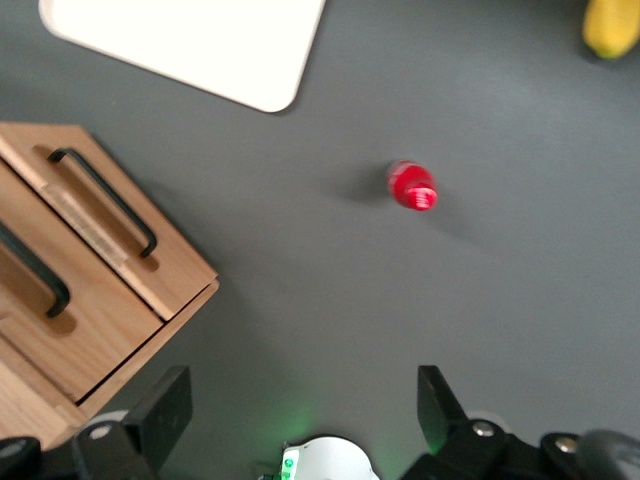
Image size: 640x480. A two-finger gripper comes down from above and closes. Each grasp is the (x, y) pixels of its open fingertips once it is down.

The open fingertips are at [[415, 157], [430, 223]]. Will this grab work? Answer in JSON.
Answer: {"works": true}

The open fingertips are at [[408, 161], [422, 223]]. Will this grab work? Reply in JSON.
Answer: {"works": true}

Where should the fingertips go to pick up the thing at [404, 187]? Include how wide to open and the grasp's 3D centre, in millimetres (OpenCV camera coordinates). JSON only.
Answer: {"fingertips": [[381, 199], [451, 180]], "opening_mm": 77, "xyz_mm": [100, -55, 419]}

